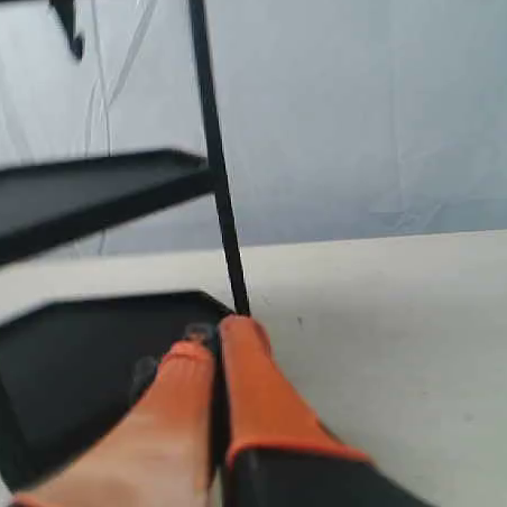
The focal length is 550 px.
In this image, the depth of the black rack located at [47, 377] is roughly 521 millimeters.
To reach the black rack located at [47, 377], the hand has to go left.
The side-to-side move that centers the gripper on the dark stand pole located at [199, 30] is 14 millimeters left.
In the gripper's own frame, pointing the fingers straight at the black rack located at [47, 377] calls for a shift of 161 millimeters left and 252 millimeters down.
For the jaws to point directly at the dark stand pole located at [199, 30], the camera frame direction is up.
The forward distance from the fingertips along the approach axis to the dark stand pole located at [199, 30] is 334 millimeters.
